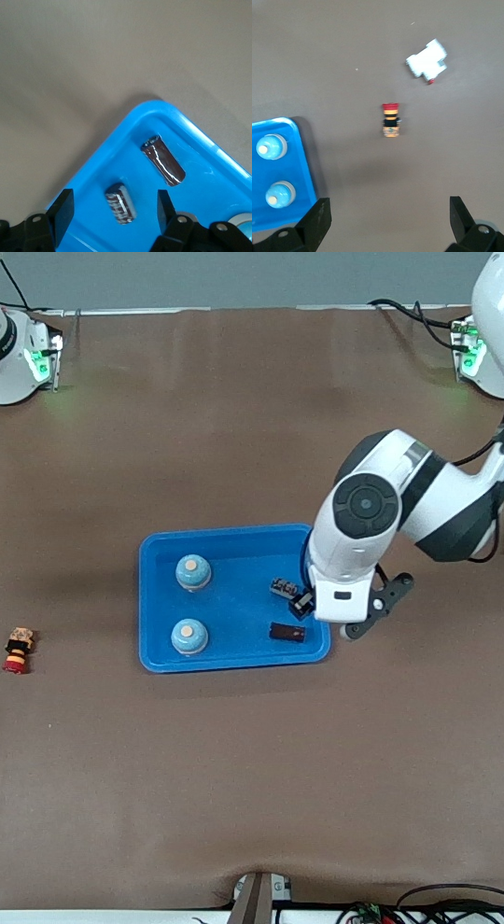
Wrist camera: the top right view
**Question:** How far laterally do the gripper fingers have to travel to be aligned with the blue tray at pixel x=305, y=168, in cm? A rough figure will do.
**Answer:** 22 centimeters left

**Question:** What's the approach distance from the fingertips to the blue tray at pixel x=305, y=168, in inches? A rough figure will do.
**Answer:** 12 inches

